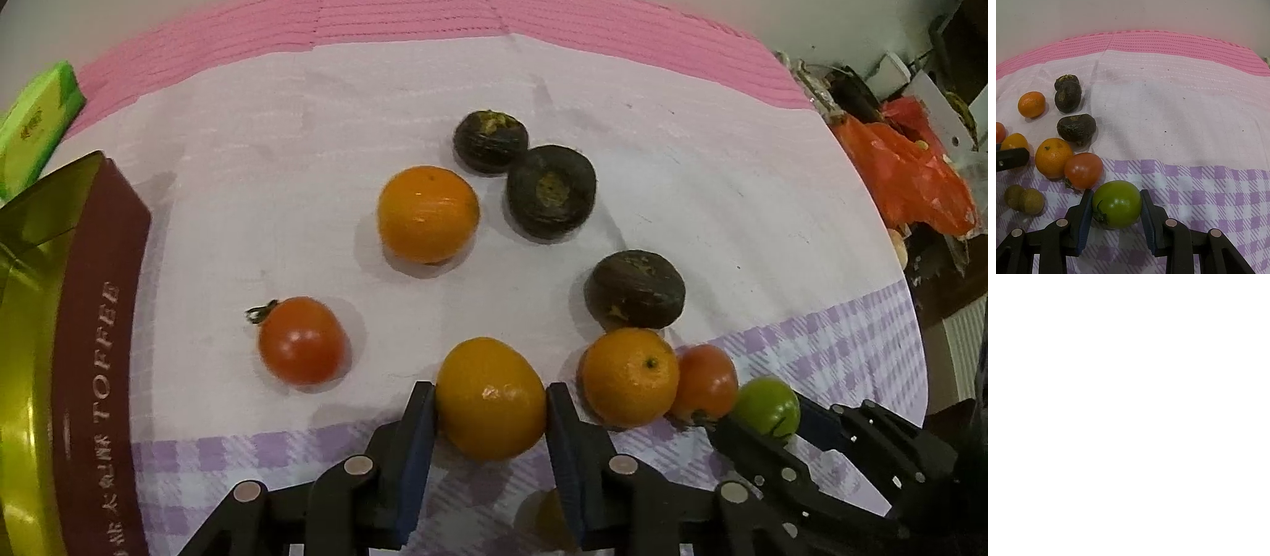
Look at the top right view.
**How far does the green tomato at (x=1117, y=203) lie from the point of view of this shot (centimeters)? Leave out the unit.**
9.1

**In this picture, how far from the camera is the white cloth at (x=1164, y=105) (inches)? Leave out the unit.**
7.4

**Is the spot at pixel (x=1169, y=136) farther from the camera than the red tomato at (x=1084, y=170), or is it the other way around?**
spot at pixel (x=1169, y=136)

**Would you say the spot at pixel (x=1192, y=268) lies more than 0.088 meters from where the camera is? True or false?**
false

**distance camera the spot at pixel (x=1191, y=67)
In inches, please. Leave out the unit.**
9.8

